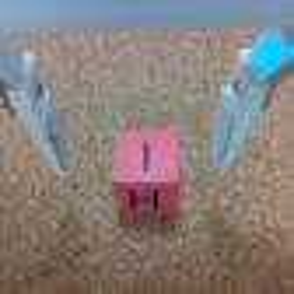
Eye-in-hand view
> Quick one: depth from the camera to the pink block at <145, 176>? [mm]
192mm
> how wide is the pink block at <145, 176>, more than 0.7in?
yes
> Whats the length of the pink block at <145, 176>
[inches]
1.9in
